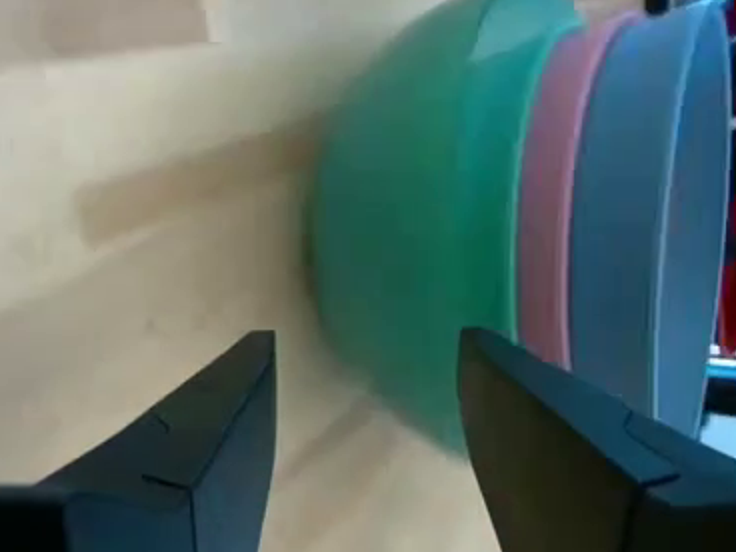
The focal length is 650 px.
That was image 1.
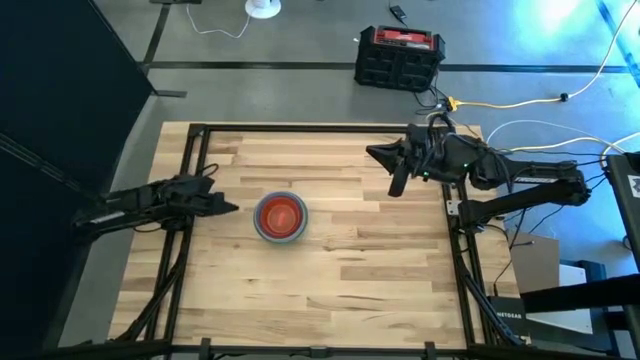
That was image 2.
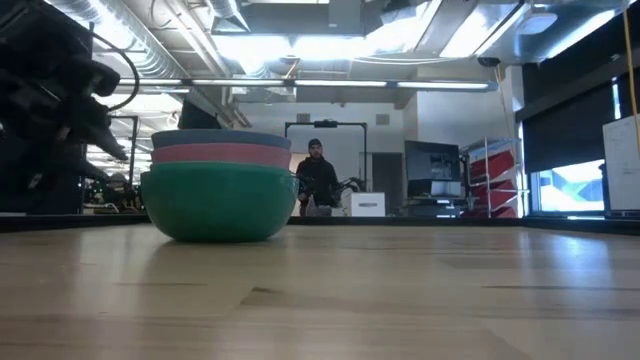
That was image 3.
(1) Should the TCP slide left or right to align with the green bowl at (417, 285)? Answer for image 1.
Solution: right
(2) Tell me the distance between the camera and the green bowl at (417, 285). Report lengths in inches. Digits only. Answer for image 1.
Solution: 6.8
